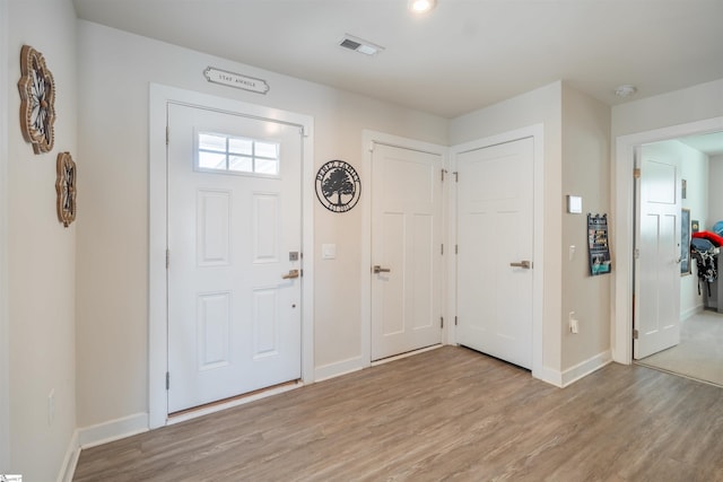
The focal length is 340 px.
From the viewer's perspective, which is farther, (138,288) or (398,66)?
(398,66)

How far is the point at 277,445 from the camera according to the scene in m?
2.04

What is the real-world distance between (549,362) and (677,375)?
1.21 metres

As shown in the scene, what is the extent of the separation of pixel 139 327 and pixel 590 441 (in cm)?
287

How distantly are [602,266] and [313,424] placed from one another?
9.37ft

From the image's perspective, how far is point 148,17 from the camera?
6.50ft

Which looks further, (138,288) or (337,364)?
(337,364)

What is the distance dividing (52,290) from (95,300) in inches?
21.0

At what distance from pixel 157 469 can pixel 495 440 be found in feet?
6.32

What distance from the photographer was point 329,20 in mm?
2018

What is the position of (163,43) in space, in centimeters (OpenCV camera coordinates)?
(-130, -129, 223)

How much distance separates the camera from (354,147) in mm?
3053

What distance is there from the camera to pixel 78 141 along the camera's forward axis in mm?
1995

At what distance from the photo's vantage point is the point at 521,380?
2.89 metres

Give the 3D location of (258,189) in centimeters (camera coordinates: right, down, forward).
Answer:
(-78, -39, 258)

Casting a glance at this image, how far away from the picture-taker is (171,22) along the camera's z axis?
6.64 ft

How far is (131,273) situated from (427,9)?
92.5 inches

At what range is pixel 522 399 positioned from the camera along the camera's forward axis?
2.59 meters

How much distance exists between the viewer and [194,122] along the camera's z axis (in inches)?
92.3

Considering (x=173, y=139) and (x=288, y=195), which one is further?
(x=288, y=195)

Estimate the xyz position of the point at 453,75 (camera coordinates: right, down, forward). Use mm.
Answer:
(727, -1310, 2693)

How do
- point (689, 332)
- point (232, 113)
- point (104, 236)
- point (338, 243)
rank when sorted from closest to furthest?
point (104, 236) < point (232, 113) < point (338, 243) < point (689, 332)

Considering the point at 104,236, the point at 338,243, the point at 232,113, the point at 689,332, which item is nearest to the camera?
the point at 104,236
